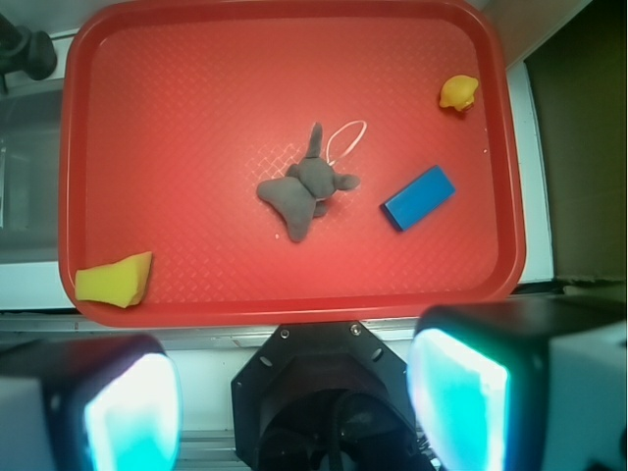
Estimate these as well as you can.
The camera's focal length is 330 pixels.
Input: How far is the block seen at column 419, row 198 from where the picture was taken? Not visible? Then just say "missing".
Output: 278 mm
Input: depth from camera for the tray seen at column 294, row 294
Not visible? Then just say "missing".
Output: 284 mm
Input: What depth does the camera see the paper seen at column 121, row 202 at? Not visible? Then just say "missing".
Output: missing
